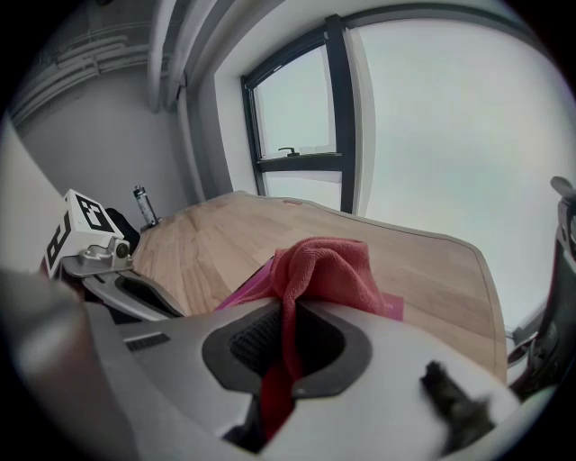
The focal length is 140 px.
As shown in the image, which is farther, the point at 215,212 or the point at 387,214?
the point at 387,214

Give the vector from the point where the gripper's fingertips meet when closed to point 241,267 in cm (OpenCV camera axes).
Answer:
(-9.2, 2.5, 16.0)

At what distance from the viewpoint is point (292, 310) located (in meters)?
0.09

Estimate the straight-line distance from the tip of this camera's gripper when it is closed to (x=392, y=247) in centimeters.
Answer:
29.0

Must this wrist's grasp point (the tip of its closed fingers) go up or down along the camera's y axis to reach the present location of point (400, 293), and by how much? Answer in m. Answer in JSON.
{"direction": "down", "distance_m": 0.048}

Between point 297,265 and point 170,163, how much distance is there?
2203 mm

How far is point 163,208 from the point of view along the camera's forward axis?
149.2 cm

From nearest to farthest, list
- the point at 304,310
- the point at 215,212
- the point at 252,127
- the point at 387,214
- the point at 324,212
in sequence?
the point at 304,310 < the point at 324,212 < the point at 215,212 < the point at 387,214 < the point at 252,127

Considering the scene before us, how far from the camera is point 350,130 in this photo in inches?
21.68

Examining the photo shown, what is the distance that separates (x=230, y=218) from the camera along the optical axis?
53.1 cm

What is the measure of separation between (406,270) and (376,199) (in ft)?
2.10

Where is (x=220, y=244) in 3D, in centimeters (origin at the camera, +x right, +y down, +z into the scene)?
(-19.5, 4.1, 36.0)

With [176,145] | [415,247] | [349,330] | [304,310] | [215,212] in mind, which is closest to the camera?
[349,330]

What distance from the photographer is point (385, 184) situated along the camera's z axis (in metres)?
0.64

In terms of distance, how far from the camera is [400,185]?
1.903 feet

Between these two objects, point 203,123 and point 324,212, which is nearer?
point 324,212

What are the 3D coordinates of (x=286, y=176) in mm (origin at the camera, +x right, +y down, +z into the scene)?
(-27, -463, 1140)

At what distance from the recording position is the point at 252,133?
1.09 meters

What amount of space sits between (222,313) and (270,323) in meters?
0.03

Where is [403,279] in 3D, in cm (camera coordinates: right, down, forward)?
(19.9, 8.7, 18.9)

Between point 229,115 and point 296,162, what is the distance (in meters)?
0.76

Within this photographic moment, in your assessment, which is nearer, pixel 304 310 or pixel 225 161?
pixel 304 310

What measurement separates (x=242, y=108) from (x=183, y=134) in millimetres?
806

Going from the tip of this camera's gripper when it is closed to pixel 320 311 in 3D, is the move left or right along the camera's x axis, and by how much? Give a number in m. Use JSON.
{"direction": "right", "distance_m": 0.026}

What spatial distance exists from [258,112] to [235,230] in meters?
1.22

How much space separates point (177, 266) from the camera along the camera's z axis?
0.953 feet

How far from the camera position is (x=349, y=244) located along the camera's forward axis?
100 millimetres
